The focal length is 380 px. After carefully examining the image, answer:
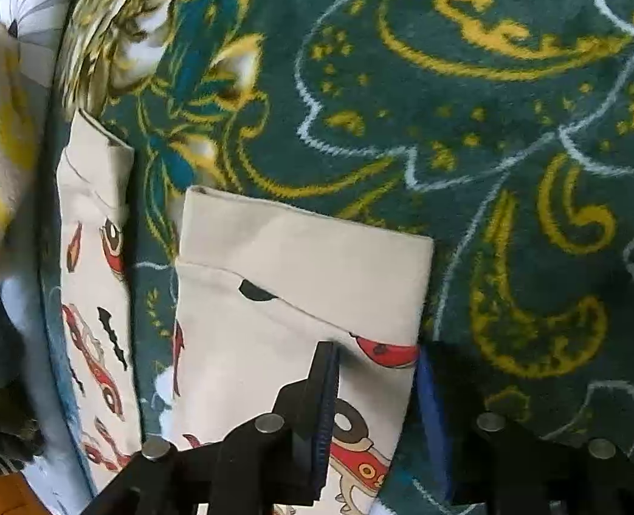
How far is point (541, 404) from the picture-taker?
9.6 cm

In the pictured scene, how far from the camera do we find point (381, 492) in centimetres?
13.5

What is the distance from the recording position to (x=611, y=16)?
0.066 metres

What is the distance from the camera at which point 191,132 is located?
147 mm

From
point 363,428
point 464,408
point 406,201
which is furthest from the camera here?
point 363,428

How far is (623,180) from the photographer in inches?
2.98

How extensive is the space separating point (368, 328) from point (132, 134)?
0.498 ft

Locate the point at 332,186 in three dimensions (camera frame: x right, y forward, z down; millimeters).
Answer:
(5, 118, -23)

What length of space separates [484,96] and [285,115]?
0.214 feet

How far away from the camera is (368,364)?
0.399 feet

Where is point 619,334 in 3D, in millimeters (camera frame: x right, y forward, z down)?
(88, 82, 23)

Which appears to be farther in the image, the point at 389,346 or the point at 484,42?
the point at 389,346

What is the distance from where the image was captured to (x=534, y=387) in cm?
9.7

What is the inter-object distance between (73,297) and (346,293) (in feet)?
0.779

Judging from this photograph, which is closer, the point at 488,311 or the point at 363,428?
the point at 488,311

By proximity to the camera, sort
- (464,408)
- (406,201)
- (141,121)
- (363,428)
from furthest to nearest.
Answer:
(141,121), (363,428), (406,201), (464,408)

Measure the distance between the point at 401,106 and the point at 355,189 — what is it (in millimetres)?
29

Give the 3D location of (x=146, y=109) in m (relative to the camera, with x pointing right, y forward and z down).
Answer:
(-0.087, 0.162, -0.072)

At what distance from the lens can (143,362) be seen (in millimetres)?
205

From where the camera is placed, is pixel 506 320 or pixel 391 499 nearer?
pixel 506 320

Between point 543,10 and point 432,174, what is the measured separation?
2.52 inches

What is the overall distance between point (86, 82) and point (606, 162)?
0.279 meters

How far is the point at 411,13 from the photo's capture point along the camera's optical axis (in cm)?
9.6
